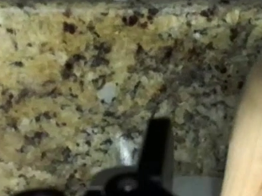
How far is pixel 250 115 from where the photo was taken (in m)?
0.151

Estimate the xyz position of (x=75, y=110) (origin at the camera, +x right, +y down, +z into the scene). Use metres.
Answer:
(-0.033, 0.008, 0.311)

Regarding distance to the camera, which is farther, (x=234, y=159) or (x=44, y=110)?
(x=44, y=110)

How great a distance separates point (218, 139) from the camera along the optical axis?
0.324 m

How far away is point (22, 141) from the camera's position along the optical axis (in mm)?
311

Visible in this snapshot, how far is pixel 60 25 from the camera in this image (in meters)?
0.301

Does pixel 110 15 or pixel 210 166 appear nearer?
pixel 110 15

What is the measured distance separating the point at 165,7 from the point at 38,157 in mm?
120

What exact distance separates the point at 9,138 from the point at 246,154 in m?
0.184

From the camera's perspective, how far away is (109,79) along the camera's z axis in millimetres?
310

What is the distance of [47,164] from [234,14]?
15.0cm

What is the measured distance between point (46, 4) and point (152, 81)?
7.8cm

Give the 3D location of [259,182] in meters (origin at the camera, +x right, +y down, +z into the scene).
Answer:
(0.045, 0.030, 0.169)

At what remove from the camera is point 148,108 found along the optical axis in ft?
1.036

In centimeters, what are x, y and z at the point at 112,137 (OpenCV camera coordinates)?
(-1.1, 2.5, 31.6)

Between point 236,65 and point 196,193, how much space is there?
0.292 ft

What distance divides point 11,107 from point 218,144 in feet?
0.430

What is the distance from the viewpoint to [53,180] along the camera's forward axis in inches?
12.49

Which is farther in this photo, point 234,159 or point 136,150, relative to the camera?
point 136,150

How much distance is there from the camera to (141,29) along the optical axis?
12.05 inches

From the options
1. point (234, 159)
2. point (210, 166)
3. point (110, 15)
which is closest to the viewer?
point (234, 159)

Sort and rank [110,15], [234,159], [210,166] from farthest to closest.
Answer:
[210,166], [110,15], [234,159]

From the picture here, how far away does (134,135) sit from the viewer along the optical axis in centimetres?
31.8
